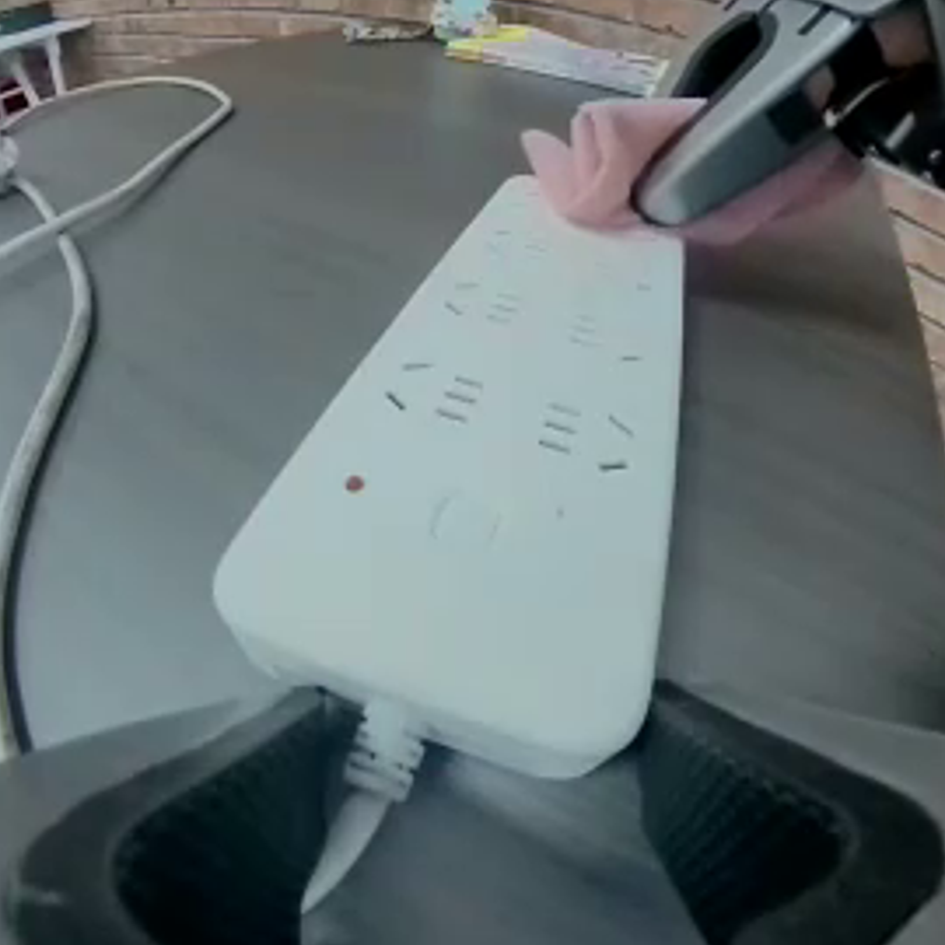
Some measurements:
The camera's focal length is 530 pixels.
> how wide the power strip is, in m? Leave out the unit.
0.08
